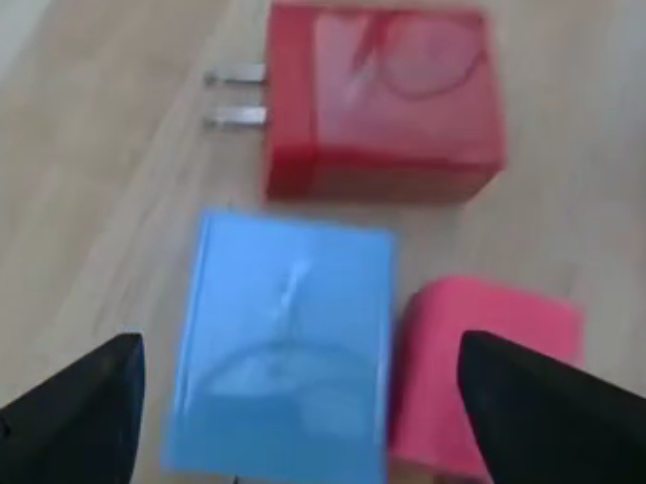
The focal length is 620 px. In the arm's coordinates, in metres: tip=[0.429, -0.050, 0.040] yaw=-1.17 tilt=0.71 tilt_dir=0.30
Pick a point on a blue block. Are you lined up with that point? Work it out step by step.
Blue block: pixel (284, 355)
Spot straight below the gripper: (280, 371)
Offset right in the image: about 0.002 m
Offset up in the image: about 0.004 m
Image right, in the arm's axes = (cos(yaw), sin(yaw)) = (cos(-1.17), sin(-1.17)) = (0.390, -0.921)
Image up, in the arm's axes = (-sin(yaw), cos(yaw)) = (0.921, 0.390)
Move = offset right * image right + offset up * image up = 0.002 * (0.390, -0.921) + 0.004 * (0.921, 0.390) = (0.004, 0.000) m
Goal = tip + move = (0.429, -0.050) + (0.004, 0.000) = (0.433, -0.050) m
Length of the move = sqrt(0.004^2 + 0.000^2) = 0.004 m
Lined up (within 0.02 m)? 0.004 < 0.02, so yes
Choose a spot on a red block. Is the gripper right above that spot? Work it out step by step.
Red block: pixel (380, 99)
Spot straight below the gripper: (280, 371)
Offset right in the image: about 0.028 m
Offset up in the image: about 0.069 m
Image right, in the arm's axes = (cos(yaw), sin(yaw)) = (cos(-1.17), sin(-1.17)) = (0.390, -0.921)
Image up, in the arm's axes = (-sin(yaw), cos(yaw)) = (0.921, 0.390)
Move = offset right * image right + offset up * image up = 0.028 * (0.390, -0.921) + 0.069 * (0.921, 0.390) = (0.074, 0.001) m
Goal = tip + move = (0.429, -0.050) + (0.074, 0.001) = (0.503, -0.049) m
Length of the move = sqrt(0.074^2 + 0.001^2) = 0.074 m
Lined up (within 0.02 m)? 0.074 >= 0.02, so no
